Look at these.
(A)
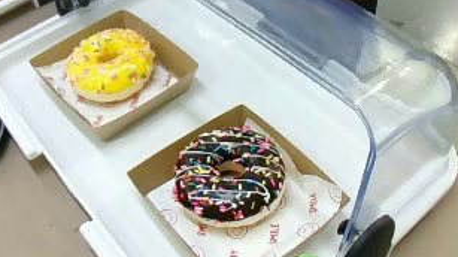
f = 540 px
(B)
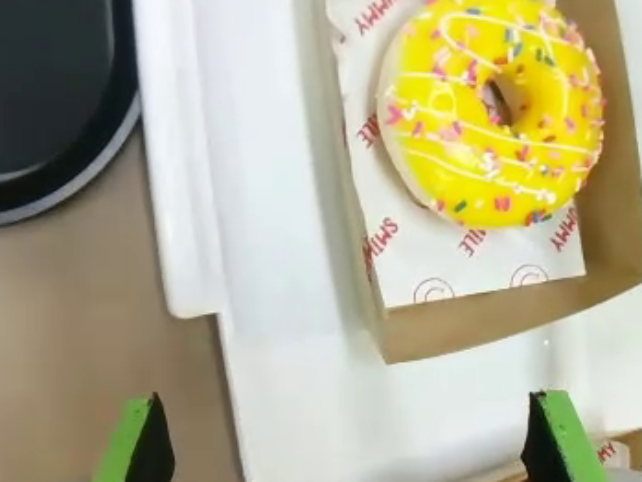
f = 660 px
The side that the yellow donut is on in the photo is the right.
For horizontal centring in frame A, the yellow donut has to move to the right.
